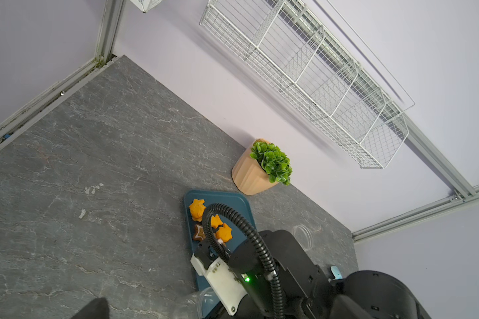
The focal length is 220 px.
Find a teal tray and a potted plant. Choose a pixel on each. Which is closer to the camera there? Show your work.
Teal tray: pixel (235, 200), depth ~ 65.0 cm
Potted plant: pixel (262, 168), depth ~ 58.8 cm
Compare the depths: 58.8 < 65.0
Answer: potted plant
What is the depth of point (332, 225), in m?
0.908
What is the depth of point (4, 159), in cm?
38.2
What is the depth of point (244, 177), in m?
0.642
